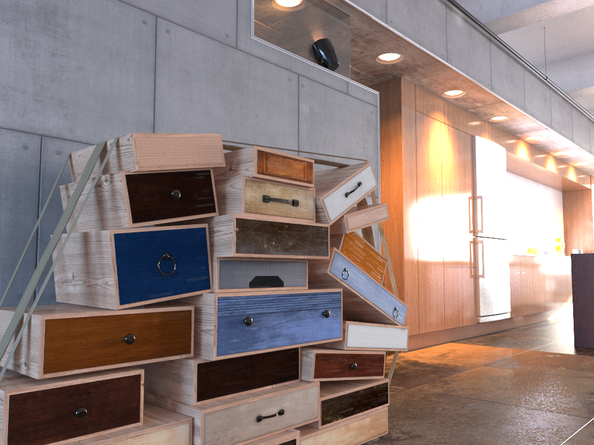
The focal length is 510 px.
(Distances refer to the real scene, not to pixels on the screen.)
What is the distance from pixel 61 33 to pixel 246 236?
1228 millimetres

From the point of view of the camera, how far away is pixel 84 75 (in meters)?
2.23

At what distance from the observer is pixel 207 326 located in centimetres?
179

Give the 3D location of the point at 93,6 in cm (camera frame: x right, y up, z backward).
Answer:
(-100, 100, -227)

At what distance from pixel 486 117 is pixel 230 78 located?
14.8 feet

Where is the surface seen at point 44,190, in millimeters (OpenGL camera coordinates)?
(-1110, 173, -2077)

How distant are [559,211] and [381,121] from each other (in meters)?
6.80

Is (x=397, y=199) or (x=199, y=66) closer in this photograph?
(x=199, y=66)

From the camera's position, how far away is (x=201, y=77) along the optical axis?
2690 millimetres

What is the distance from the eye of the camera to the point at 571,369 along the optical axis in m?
4.05

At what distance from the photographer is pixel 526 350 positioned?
503 centimetres

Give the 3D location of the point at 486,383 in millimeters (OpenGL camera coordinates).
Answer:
(1163, -1039, -3552)

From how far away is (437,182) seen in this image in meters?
5.55

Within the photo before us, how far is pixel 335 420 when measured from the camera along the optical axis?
2.21 metres

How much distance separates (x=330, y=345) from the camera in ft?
7.73

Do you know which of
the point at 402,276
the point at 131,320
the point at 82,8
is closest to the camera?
the point at 131,320

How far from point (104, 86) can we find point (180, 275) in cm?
108

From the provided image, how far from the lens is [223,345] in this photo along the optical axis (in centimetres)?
179

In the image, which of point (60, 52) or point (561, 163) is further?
point (561, 163)

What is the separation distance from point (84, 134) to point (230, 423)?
4.49ft

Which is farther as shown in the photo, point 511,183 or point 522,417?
point 511,183

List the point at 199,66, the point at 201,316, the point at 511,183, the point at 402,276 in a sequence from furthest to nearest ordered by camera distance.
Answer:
the point at 511,183 > the point at 402,276 > the point at 199,66 > the point at 201,316

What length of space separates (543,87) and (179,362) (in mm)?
6625
